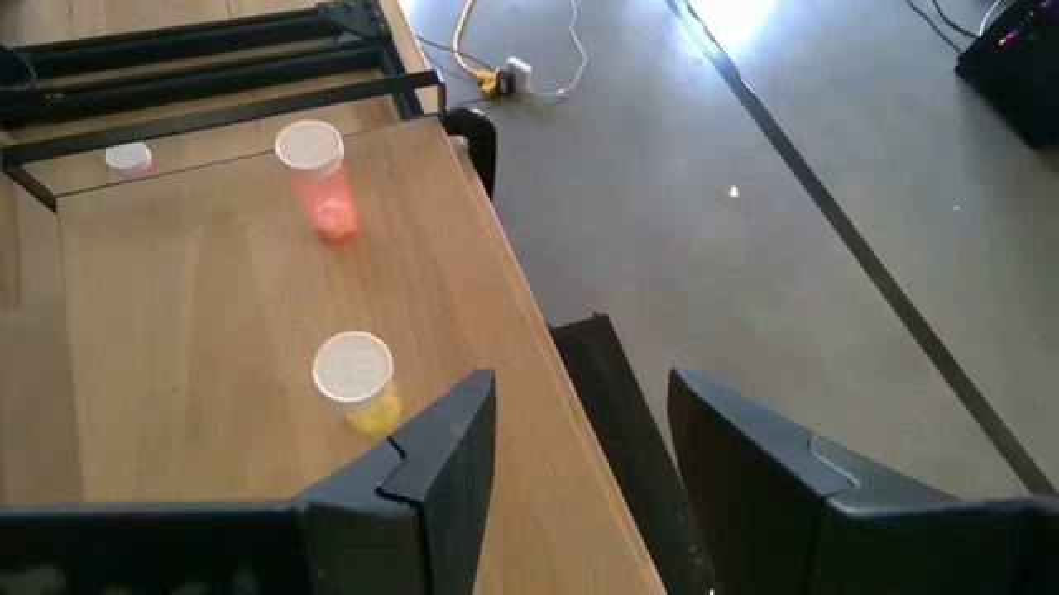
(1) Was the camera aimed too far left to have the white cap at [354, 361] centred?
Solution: no
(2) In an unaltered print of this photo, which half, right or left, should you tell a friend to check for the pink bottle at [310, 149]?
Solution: left
